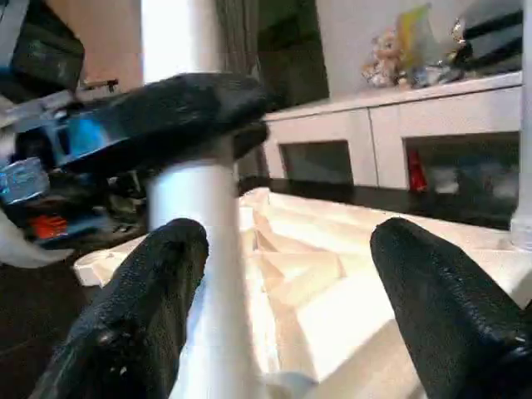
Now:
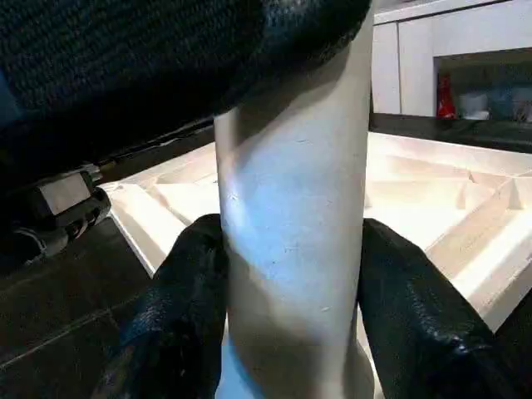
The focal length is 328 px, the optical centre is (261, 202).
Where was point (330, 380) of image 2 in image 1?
out of view
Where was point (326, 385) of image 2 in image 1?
out of view
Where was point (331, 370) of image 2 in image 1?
out of view
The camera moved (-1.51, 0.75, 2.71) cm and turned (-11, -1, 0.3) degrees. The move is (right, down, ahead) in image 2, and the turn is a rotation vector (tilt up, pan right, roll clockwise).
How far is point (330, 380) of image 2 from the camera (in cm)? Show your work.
In image 1: out of view, so can't triangulate
Estimated depth: about 9.3 cm
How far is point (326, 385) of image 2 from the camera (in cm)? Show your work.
In image 1: out of view, so can't triangulate
Estimated depth: about 9.2 cm
